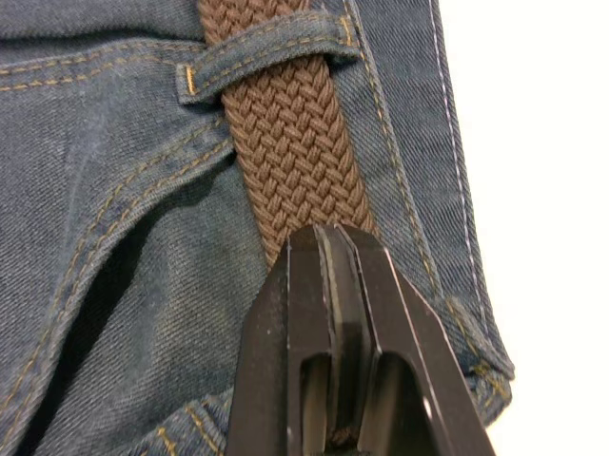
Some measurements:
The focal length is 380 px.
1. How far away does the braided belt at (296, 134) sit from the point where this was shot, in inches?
3.7 inches
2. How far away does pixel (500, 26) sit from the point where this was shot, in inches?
4.6 inches
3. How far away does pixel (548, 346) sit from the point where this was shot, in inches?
3.9 inches
